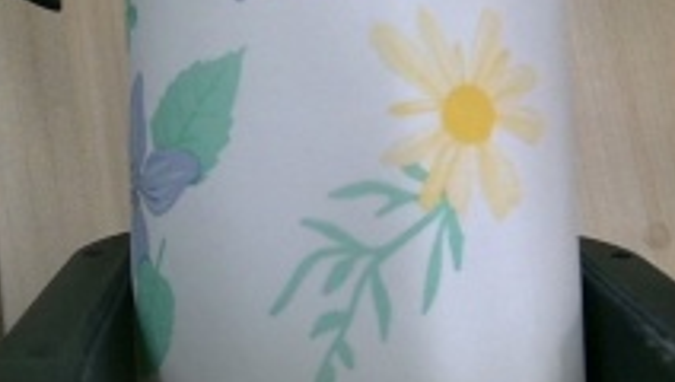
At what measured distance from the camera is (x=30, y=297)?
6.06 inches

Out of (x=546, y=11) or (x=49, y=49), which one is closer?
(x=546, y=11)

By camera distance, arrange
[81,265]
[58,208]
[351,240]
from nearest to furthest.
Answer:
[351,240], [81,265], [58,208]

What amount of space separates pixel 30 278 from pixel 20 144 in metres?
0.032

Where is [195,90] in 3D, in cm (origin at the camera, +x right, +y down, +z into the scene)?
(-1.3, -0.9, 6.1)

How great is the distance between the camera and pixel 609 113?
16.6cm

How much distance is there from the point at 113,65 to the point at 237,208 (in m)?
0.121

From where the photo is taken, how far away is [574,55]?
0.169 meters

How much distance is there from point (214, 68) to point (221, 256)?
1.6 cm

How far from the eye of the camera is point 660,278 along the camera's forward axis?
0.079 m

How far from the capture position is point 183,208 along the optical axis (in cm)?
6.2

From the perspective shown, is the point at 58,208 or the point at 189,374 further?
the point at 58,208

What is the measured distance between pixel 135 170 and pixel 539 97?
0.039 metres

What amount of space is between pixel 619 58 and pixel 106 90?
12.1cm

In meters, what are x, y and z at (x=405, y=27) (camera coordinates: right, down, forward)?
(0.006, -0.013, 0.059)

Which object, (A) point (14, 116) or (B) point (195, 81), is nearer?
(B) point (195, 81)

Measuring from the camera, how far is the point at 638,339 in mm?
69

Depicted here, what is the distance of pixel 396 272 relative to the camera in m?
0.058

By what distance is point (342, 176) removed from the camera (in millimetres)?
58

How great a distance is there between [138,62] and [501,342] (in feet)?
0.141

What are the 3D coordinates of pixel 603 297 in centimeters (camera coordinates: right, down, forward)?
(2.9, 1.2, 7.6)

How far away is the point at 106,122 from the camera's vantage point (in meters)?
0.163

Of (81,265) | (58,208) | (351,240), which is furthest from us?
(58,208)
